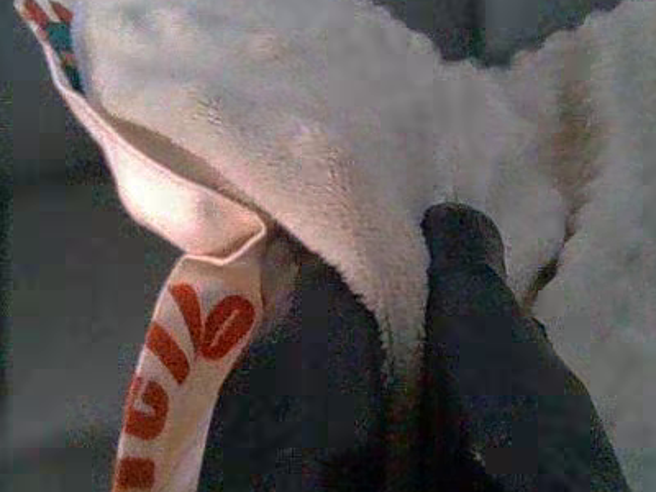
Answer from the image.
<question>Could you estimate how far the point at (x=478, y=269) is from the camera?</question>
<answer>About 0.074 metres.</answer>
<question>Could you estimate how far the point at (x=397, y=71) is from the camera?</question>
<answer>About 0.119 metres.</answer>
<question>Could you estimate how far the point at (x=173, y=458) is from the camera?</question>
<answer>About 0.102 metres.</answer>
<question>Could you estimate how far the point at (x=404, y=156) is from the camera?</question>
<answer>About 0.097 metres.</answer>
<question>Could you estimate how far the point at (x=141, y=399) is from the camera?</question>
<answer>About 0.109 metres.</answer>
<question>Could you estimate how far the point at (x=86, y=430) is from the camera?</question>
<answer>About 0.468 metres.</answer>
